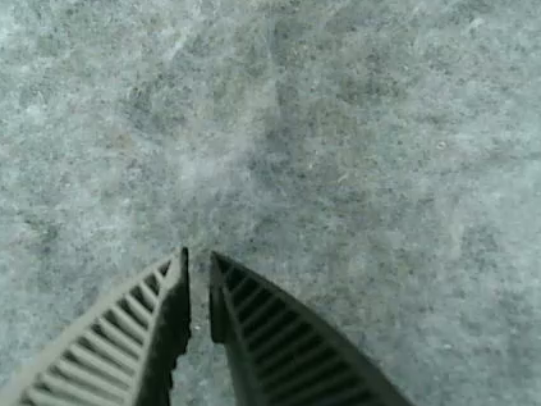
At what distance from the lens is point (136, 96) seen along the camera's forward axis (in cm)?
14.8

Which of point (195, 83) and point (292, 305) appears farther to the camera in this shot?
point (195, 83)

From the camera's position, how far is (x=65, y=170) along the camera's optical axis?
144mm

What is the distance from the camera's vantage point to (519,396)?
13.7 centimetres

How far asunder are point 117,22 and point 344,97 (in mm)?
63

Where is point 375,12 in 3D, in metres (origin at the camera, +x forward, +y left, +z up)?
(0.155, -0.028, 0.051)

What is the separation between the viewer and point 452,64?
0.153m

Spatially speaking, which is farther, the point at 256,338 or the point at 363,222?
the point at 363,222

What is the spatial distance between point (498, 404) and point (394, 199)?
53mm

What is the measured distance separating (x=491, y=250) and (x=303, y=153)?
52 millimetres

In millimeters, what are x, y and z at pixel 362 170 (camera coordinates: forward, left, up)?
(146, -23, 8)

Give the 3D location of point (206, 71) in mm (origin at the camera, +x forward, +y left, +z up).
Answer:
(150, 17, 34)

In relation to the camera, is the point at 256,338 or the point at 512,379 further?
the point at 512,379

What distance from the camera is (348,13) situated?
0.155 m

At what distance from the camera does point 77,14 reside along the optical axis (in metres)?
0.152

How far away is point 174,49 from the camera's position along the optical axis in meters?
0.151

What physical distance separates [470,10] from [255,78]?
6.0 cm

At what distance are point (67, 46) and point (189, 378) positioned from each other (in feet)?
0.296

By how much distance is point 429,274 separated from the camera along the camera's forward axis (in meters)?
0.142

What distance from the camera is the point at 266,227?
0.143m
